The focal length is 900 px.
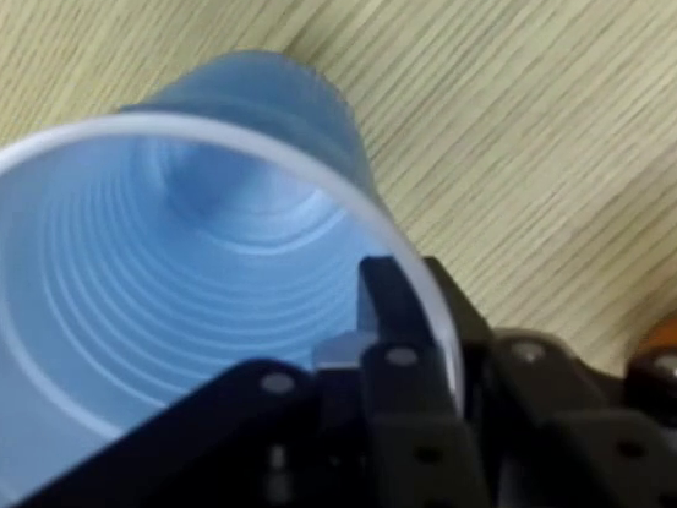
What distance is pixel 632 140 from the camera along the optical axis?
0.941 ft

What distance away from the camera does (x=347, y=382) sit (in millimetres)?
133

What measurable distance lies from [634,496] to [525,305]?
0.219 m

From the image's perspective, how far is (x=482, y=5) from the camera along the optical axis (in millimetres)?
275

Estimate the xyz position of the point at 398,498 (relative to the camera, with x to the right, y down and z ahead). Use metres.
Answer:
(0.006, 0.025, 0.094)

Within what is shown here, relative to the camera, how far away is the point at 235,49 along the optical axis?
0.947 ft

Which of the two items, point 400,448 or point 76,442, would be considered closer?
point 400,448

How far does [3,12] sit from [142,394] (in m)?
0.164

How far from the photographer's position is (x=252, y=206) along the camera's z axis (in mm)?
261

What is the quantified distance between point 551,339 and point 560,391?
0.015 metres

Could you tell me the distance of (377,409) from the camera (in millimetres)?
113

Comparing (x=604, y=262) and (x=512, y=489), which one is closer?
(x=512, y=489)

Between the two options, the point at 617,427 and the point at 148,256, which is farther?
the point at 148,256

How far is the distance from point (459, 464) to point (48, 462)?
0.103m

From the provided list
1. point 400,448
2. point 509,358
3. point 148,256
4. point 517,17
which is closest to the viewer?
point 400,448

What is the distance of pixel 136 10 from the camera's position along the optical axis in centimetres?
28.8

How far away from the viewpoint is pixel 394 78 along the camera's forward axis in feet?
0.940

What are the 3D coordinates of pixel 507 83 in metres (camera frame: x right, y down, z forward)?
(0.052, -0.053, 0.284)

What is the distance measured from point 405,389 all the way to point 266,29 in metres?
0.189

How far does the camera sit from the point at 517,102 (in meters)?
0.285

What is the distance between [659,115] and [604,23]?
33 millimetres

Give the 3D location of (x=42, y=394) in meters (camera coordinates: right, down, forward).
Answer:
(-0.061, 0.029, 0.181)

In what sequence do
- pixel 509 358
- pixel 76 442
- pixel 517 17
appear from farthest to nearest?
pixel 517 17, pixel 76 442, pixel 509 358
